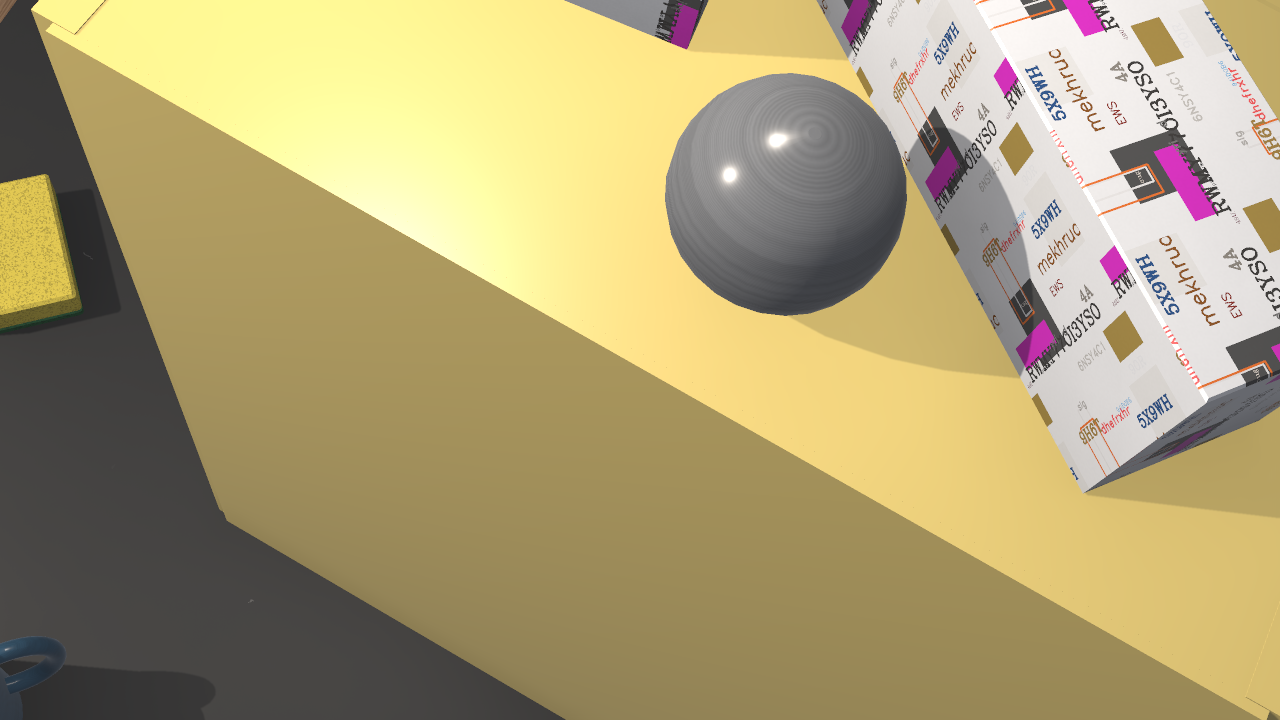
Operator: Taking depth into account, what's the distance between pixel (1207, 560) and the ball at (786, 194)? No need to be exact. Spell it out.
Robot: seventeen centimetres
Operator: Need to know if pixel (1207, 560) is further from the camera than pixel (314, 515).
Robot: no
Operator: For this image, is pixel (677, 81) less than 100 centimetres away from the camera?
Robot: yes
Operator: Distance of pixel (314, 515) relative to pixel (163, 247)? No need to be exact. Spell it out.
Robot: twenty-six centimetres
